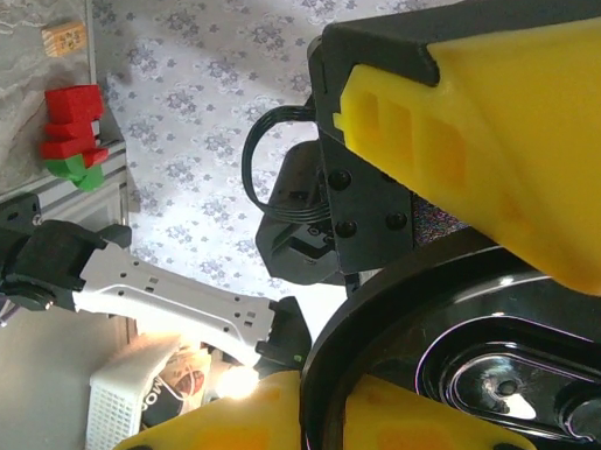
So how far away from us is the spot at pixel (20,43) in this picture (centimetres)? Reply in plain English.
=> The distance from the camera to the spot at pixel (20,43) comes out to 51.1 centimetres.
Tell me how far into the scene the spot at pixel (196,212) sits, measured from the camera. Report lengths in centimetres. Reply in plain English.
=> From the viewpoint of this photo, the spot at pixel (196,212) is 79.5 centimetres away.
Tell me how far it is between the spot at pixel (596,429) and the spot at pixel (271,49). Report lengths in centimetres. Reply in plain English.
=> The spot at pixel (596,429) and the spot at pixel (271,49) are 64.8 centimetres apart.
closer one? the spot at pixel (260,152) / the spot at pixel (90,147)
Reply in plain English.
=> Between the spot at pixel (90,147) and the spot at pixel (260,152), the nearer to the camera turns out to be the spot at pixel (90,147).
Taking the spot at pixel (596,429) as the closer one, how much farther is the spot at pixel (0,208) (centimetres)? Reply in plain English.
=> The spot at pixel (0,208) is more remote from the camera than the spot at pixel (596,429) by 42.6 centimetres.
